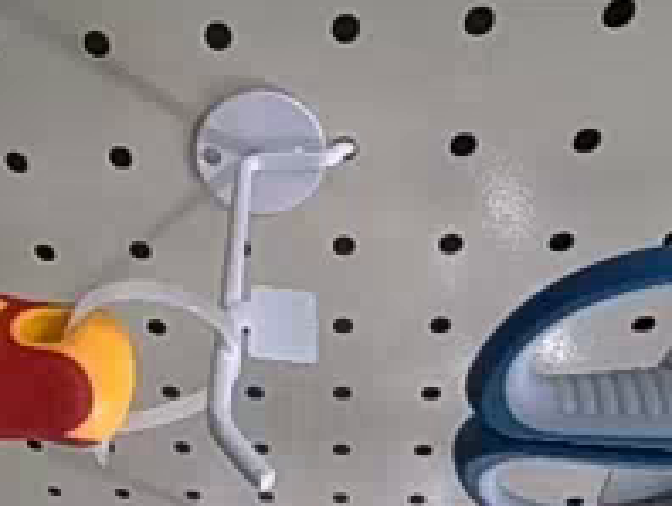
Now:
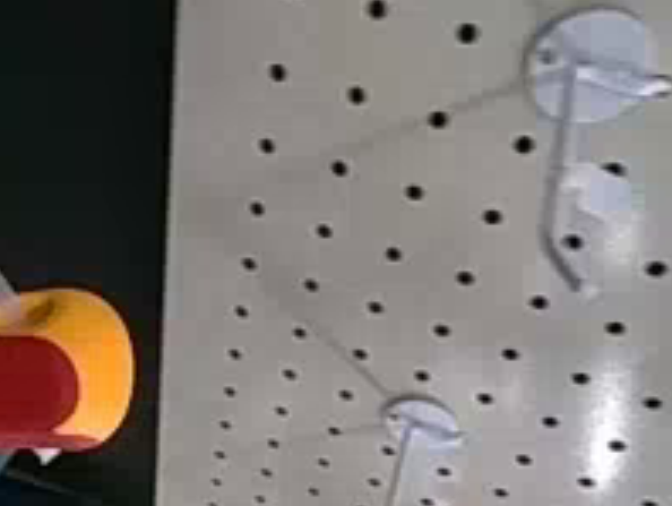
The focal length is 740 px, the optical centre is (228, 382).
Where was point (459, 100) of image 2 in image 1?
[150, 224]
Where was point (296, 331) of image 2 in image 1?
[118, 492]
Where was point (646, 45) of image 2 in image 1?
[307, 114]
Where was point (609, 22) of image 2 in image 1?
[253, 102]
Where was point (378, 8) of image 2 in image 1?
[20, 161]
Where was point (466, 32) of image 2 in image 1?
[119, 156]
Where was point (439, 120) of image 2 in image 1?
[141, 250]
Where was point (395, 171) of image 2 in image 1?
[126, 313]
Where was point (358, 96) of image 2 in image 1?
[47, 253]
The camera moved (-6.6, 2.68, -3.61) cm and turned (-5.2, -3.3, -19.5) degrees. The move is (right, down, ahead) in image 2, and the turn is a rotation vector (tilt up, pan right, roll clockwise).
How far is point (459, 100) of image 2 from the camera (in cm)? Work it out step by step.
Same point in image 1: (150, 224)
Lens distortion: small
Corrected for the turn = (150, 224) rotated by (5.2, 3.3, 19.5) degrees = (261, 144)
Disparity in x = 261 − 459 = -198 px
Pixels from centre = 261 − 228 = 33 px
Depth = (focal length × move right − pixels from centre × move ahead) / disparity = (740 × (-6.6) − 33 × (-3.61)) / (-198) = (-4884 − (-119.13)) / (-198) = -4764.87 / (-198) = 24.1 cm
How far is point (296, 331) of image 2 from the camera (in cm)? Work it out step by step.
Same point in image 1: (118, 492)
Lens distortion: small
Corrected for the turn = (118, 492) rotated by (5.2, 3.3, 19.5) degrees = (142, 390)
Disparity in x = 142 − 296 = -154 px
Pixels from centre = 142 − 228 = -86 px
Depth = (focal length × move right − pixels from centre × move ahead) / disparity = (740 × (-6.6) − (-86) × (-3.61)) / (-154) = (-4884 − 310.46) / (-154) = -5194.46 / (-154) = 33.7 cm
